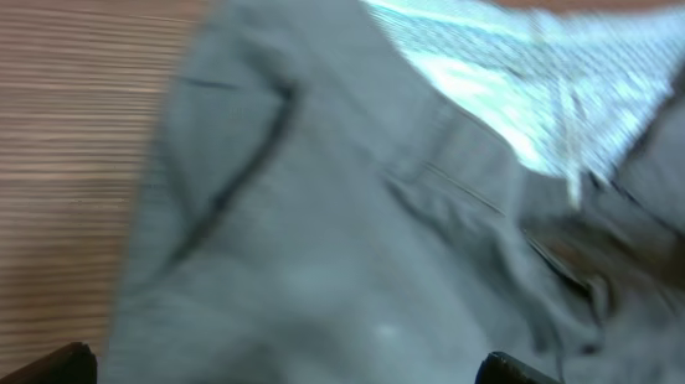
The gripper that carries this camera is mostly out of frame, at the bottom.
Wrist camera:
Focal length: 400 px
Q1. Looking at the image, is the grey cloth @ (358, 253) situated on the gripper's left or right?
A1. right

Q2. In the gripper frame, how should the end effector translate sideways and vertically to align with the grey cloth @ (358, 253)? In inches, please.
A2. right 1.4 and down 1.4

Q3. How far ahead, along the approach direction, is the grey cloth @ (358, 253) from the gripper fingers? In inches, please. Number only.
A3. 4.4

